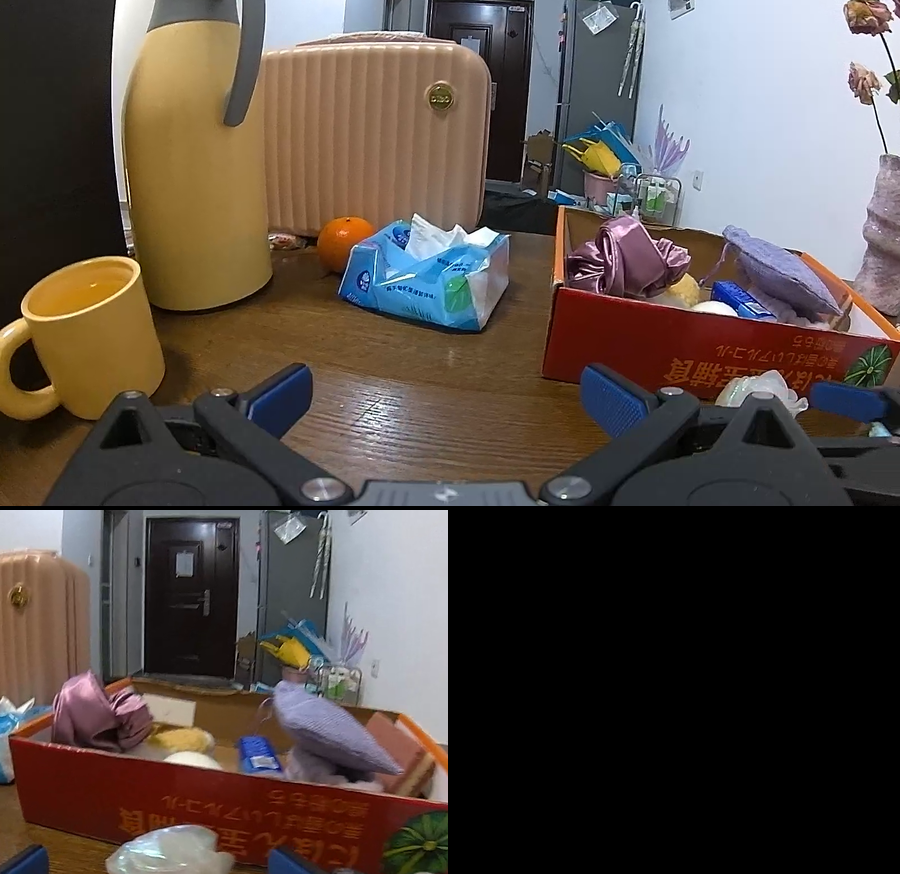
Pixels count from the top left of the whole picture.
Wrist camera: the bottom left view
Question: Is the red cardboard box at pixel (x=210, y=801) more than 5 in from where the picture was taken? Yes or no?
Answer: yes

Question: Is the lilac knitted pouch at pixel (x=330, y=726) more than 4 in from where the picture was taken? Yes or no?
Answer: yes

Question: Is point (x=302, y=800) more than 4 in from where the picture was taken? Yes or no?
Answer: yes

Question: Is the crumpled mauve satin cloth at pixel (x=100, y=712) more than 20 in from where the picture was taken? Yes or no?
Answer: no

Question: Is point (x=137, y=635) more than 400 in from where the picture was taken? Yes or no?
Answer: no

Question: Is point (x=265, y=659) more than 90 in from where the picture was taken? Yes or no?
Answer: yes

